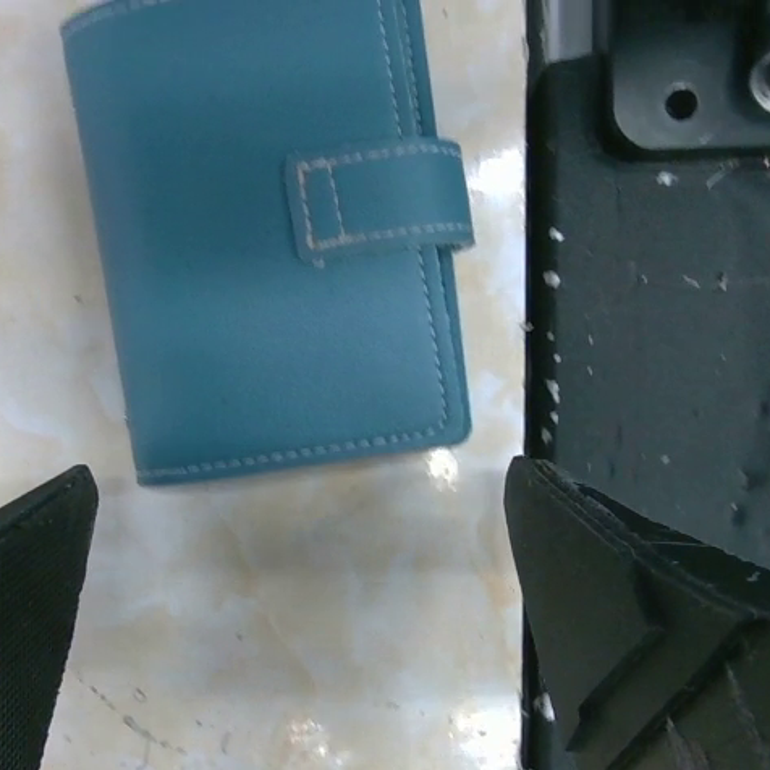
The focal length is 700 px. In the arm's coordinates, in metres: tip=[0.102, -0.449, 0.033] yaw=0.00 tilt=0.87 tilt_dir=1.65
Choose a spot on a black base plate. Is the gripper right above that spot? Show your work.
Black base plate: pixel (730, 123)
Spot straight below the gripper: (317, 468)
Error right in the picture: about 0.090 m
Error up in the picture: about 0.077 m
Picture right, in the arm's axes = (cos(yaw), sin(yaw)) = (cos(0.00), sin(0.00)) = (1.000, 0.000)
Picture up, in the arm's axes = (-sin(yaw), cos(yaw)) = (0.000, 1.000)
Move = error right * picture right + error up * picture up = 0.090 * (1.000, 0.000) + 0.077 * (0.000, 1.000) = (0.090, 0.077) m
New position = tip + move = (0.102, -0.449) + (0.090, 0.077) = (0.192, -0.372) m
Distance to move = sqrt(0.090^2 + 0.077^2) = 0.118 m
Lined up (within 0.02 m)? 0.118 >= 0.02, so no
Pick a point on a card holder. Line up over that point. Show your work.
Card holder: pixel (261, 243)
Spot straight below the gripper: (317, 468)
Error right in the picture: about -0.010 m
Error up in the picture: about 0.049 m
Picture right, in the arm's axes = (cos(yaw), sin(yaw)) = (cos(0.00), sin(0.00)) = (1.000, 0.000)
Picture up, in the arm's axes = (-sin(yaw), cos(yaw)) = (0.000, 1.000)
Move = error right * picture right + error up * picture up = -0.010 * (1.000, 0.000) + 0.049 * (0.000, 1.000) = (-0.010, 0.049) m
New position = tip + move = (0.102, -0.449) + (-0.010, 0.049) = (0.092, -0.400) m
Distance to move = sqrt((-0.010)^2 + 0.049^2) = 0.050 m
Already lined up (within 0.02 m)? 0.050 >= 0.02, so no
